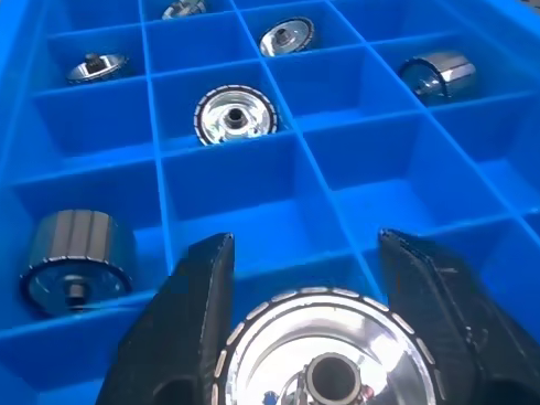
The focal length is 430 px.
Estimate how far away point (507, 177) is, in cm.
19.2
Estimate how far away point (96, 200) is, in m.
0.162
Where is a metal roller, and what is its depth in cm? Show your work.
Position in the image: (81, 254)
Edges: (28, 263), (133, 263)
Apparent size = 133 - 28 = 105 px
True size: about 3.2 cm
Depth = focal length * true size / apparent size = 430 * 3.2 / 105 = 13.1 cm
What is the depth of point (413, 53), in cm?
21.5
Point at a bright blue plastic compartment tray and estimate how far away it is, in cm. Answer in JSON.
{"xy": [499, 174], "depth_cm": 19.4}
